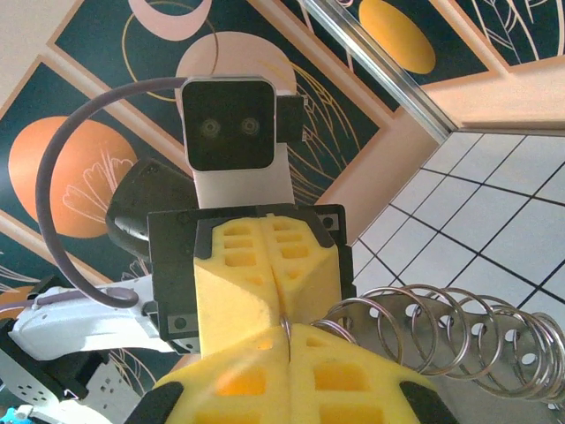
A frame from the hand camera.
In the comparison between the surface at (436, 161) and the surface at (244, 227), the closer to the camera is the surface at (244, 227).
Measured from the camera, the closer of the surface at (33, 315) and the surface at (482, 165) is the surface at (33, 315).
The surface at (129, 273) appears at a camera distance of 801 mm.
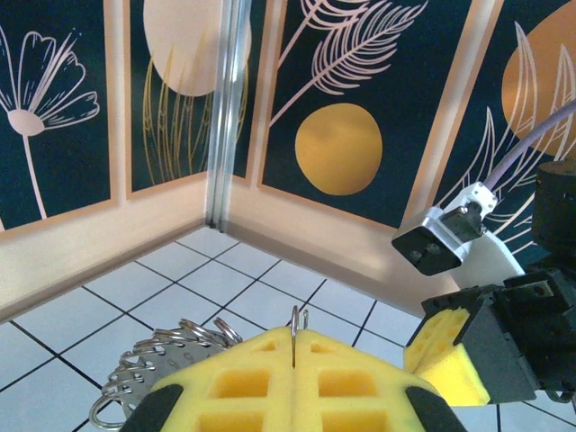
In the comparison between the surface at (256, 75) and the surface at (54, 301), the closer to the camera is the surface at (54, 301).
Measured from the camera, the closer of the surface at (43, 211) and the surface at (364, 361) is the surface at (364, 361).
The surface at (545, 51) appears at a camera distance of 506 mm.
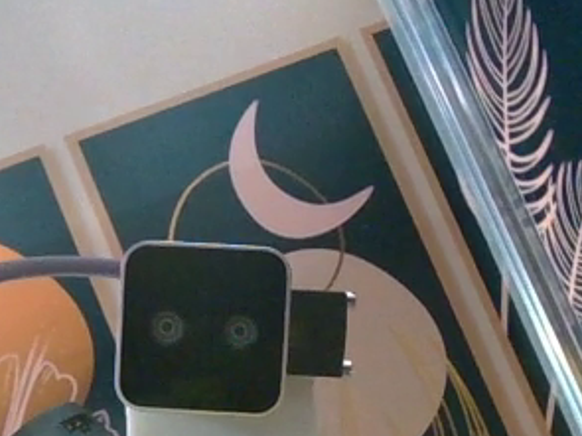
The surface at (344, 423) appears at a camera distance of 815 mm.
